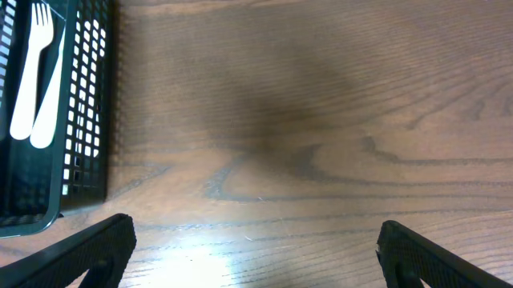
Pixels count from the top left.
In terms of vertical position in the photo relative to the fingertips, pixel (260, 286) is further down.
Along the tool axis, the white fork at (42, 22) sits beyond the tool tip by 26.4 centimetres.
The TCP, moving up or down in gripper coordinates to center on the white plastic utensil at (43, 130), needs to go 3.3 centimetres down.
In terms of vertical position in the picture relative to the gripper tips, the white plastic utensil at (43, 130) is further up.
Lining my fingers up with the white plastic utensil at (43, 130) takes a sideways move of 22.9 centimetres to the left.
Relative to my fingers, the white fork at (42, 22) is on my left.
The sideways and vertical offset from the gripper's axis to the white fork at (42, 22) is 25.4 centimetres to the left and 7.4 centimetres up.
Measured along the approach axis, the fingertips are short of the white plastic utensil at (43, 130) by 18.5 centimetres.
